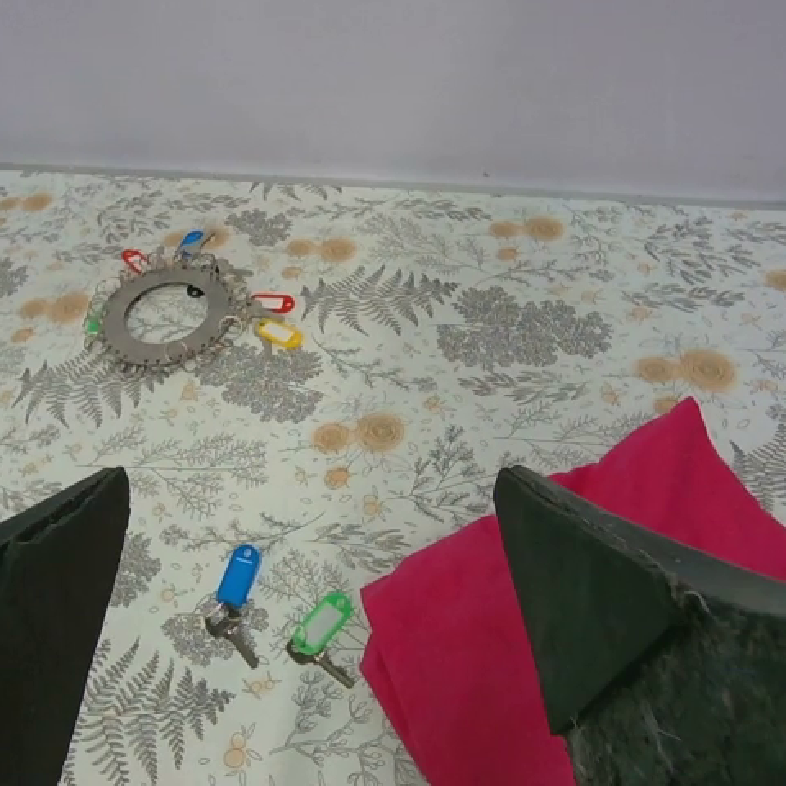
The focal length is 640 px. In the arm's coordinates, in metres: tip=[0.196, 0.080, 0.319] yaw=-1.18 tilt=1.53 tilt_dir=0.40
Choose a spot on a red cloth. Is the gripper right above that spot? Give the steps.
Red cloth: pixel (447, 662)
Going straight down, the gripper lands at: (381, 735)
Gap right in the picture: about 0.044 m
Gap up in the picture: about 0.036 m
Picture right, in the arm's axes = (cos(yaw), sin(yaw)) = (cos(-1.18), sin(-1.18)) = (0.381, -0.925)
Picture up, in the arm's axes = (-sin(yaw), cos(yaw)) = (0.925, 0.381)
Move = gap right * picture right + gap up * picture up = 0.044 * (0.381, -0.925) + 0.036 * (0.925, 0.381) = (0.050, -0.027) m
Goal = tip + move = (0.196, 0.080) + (0.050, -0.027) = (0.246, 0.053) m
Length of the move = sqrt(0.050^2 + (-0.027)^2) = 0.057 m
Lined up (within 0.02 m)? 0.057 >= 0.02, so no
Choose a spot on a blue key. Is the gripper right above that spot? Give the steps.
Blue key: pixel (243, 564)
Going straight down, the gripper lands at: (381, 735)
Gap right in the picture: about -0.095 m
Gap up in the picture: about 0.114 m
Picture right, in the arm's axes = (cos(yaw), sin(yaw)) = (cos(-1.18), sin(-1.18)) = (0.381, -0.925)
Picture up, in the arm's axes = (-sin(yaw), cos(yaw)) = (0.925, 0.381)
Move = gap right * picture right + gap up * picture up = -0.095 * (0.381, -0.925) + 0.114 * (0.925, 0.381) = (0.069, 0.131) m
Goal = tip + move = (0.196, 0.080) + (0.069, 0.131) = (0.265, 0.211) m
Length of the move = sqrt(0.069^2 + 0.131^2) = 0.148 m
Lined up (within 0.02 m)? 0.148 >= 0.02, so no
